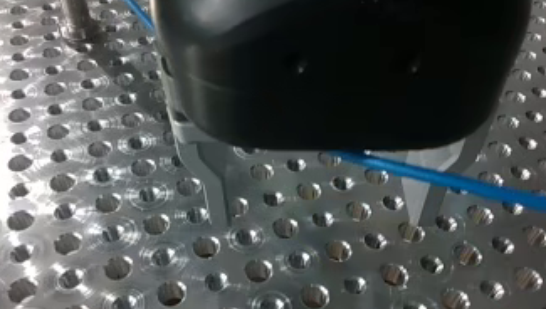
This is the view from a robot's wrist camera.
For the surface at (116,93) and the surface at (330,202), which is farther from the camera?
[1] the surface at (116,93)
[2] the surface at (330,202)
1
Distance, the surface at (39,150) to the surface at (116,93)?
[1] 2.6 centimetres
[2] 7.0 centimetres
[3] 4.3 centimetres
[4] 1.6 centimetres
3
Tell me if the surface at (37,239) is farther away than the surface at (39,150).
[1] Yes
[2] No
2
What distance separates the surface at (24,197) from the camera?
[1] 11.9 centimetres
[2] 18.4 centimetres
2
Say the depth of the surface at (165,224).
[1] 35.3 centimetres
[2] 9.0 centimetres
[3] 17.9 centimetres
3
